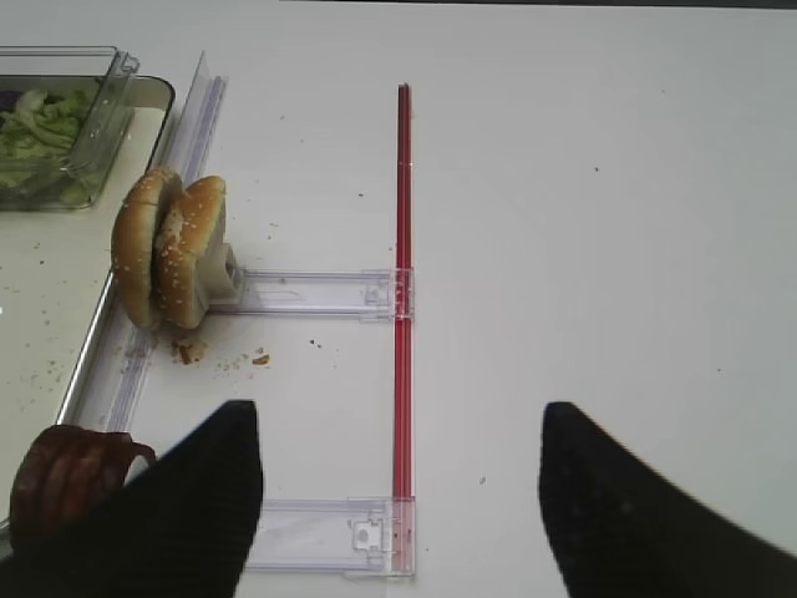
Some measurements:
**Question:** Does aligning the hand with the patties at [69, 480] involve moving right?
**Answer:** No.

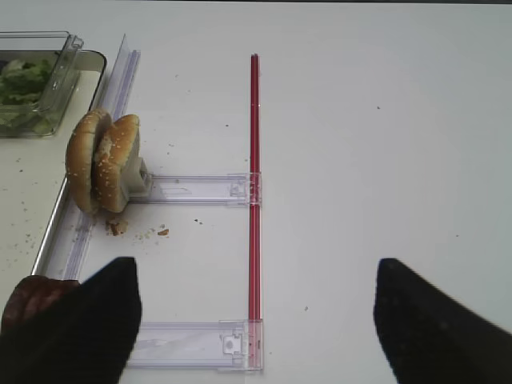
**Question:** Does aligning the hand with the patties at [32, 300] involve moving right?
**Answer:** No.

